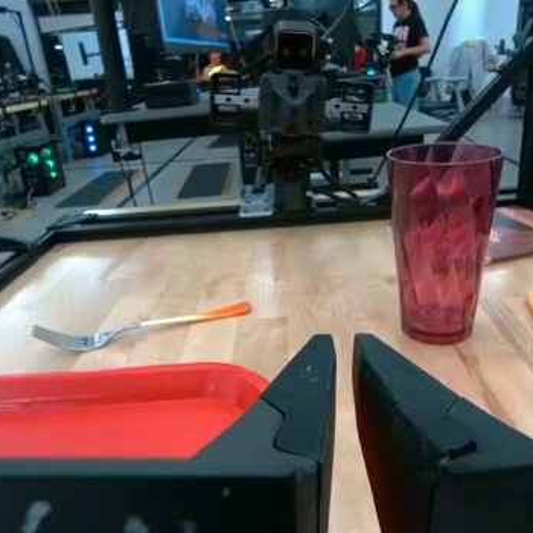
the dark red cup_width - 73 mm
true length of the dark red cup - 177 mm
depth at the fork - 472 mm
